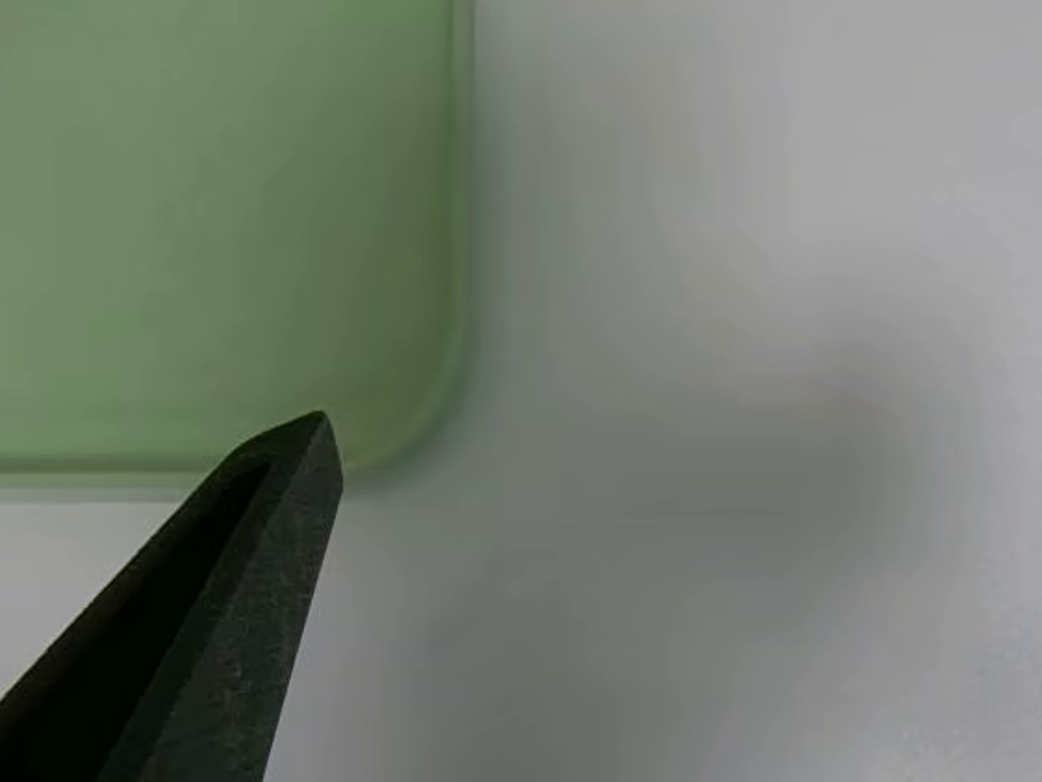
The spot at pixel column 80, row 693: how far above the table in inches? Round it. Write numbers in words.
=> Seven inches.
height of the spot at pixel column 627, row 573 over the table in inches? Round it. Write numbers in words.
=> Zero inches.
